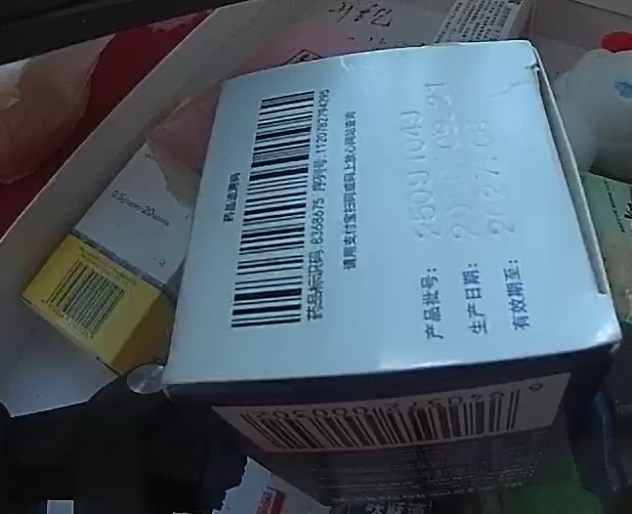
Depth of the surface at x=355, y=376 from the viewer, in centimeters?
about 6.8 cm
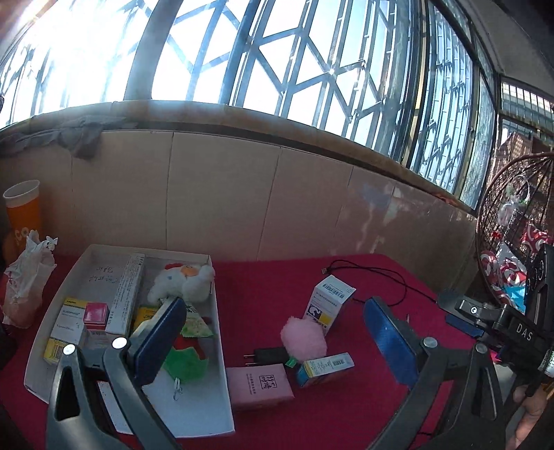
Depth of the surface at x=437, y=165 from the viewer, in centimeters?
about 99.3 cm
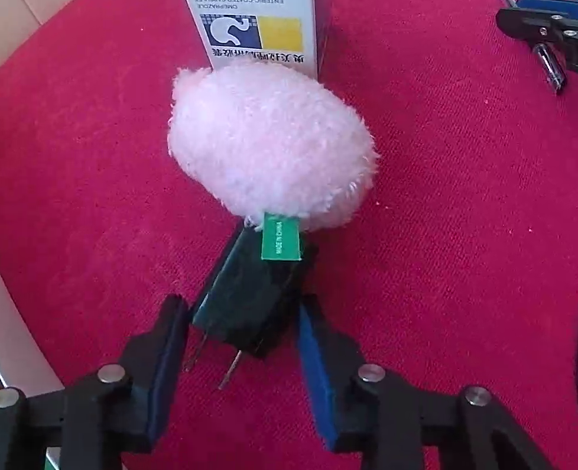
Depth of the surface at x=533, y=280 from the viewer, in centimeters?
about 12.9 cm
